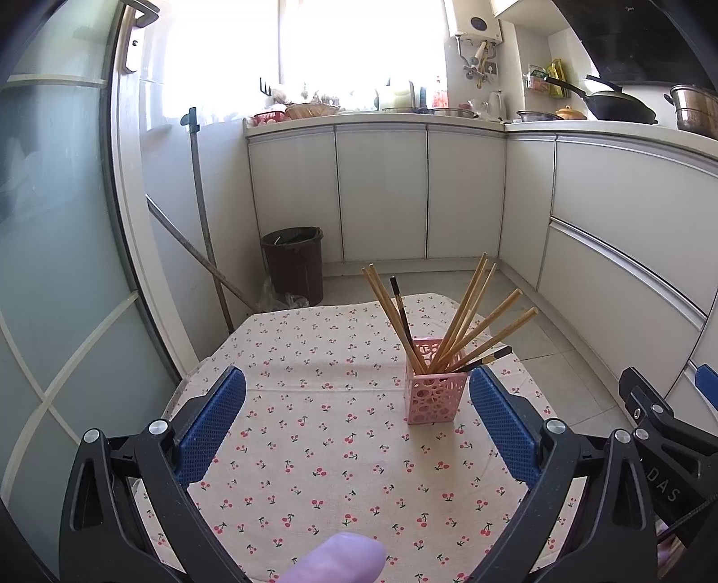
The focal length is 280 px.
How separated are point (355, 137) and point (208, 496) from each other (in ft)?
4.078

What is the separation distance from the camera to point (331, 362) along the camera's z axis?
463 millimetres

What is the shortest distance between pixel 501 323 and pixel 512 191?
24.49 inches

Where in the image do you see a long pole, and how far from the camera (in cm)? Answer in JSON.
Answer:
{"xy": [204, 215], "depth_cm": 61.3}

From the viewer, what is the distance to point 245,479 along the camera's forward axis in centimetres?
27.1

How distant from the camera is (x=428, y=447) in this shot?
312 millimetres

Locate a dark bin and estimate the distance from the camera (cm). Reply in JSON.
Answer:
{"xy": [294, 263], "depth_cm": 102.5}

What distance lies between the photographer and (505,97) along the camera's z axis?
49.42 inches

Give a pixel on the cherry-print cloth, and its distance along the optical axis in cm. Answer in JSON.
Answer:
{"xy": [323, 422], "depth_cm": 36.2}

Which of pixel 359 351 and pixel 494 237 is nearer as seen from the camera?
pixel 359 351

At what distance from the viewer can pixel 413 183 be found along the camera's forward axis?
115.2cm

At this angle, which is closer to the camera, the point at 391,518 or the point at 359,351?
the point at 391,518

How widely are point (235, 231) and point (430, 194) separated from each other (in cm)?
85.6

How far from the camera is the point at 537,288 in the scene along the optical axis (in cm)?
98.0

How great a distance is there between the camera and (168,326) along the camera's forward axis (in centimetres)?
42.9

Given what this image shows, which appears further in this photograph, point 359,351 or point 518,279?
point 518,279

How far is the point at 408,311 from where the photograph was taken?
594 millimetres

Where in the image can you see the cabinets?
(619, 251)

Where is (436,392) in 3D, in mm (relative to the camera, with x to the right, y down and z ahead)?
(96, 123, 316)

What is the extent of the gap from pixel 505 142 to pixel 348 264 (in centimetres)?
99.3

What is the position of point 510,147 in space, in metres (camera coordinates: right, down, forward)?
(0.705, -0.674, 1.018)
